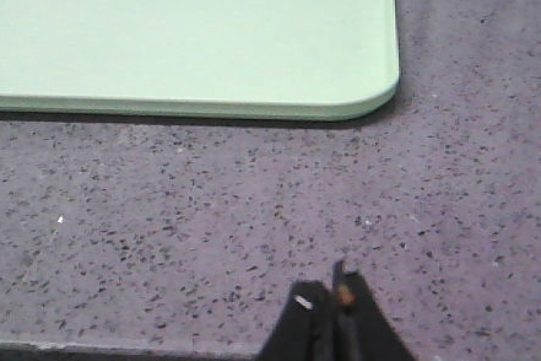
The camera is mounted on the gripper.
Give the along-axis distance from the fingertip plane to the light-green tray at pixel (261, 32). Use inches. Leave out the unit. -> 10.8
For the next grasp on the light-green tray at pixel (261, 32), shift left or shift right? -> left
